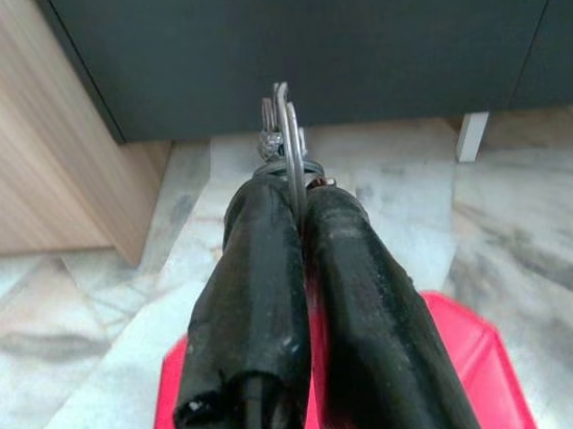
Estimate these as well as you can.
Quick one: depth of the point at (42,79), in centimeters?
66.7
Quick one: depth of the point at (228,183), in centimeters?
107.3
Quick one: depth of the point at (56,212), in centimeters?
79.5
